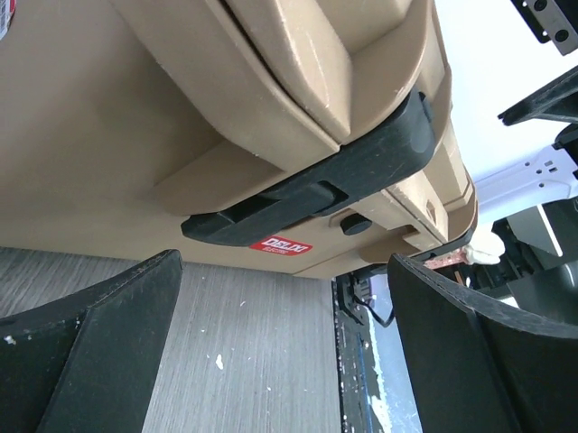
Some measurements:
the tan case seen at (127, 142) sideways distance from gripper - Left 2.1 inches
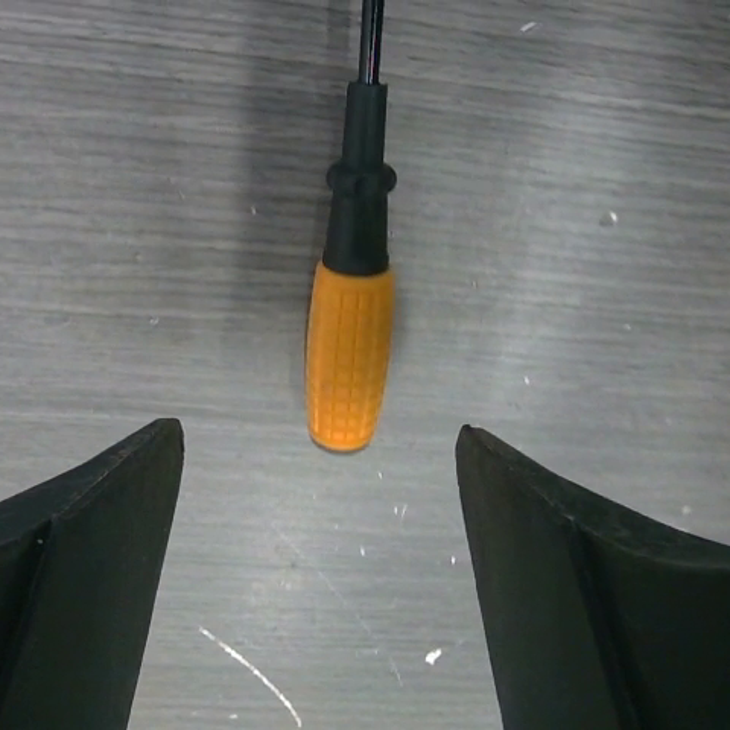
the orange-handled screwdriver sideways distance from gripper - Right 0.3 inches
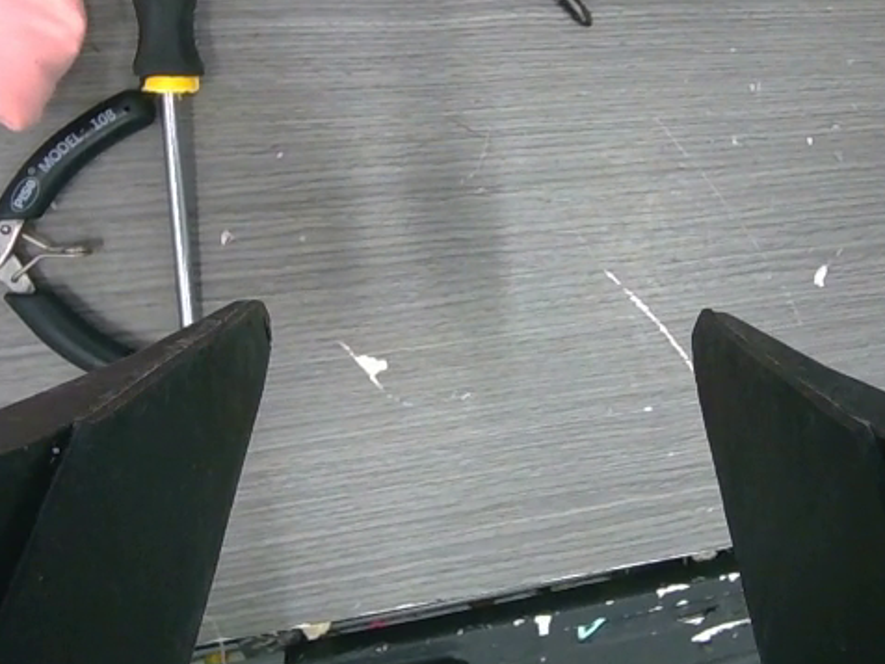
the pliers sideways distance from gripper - Left 5.2 inches
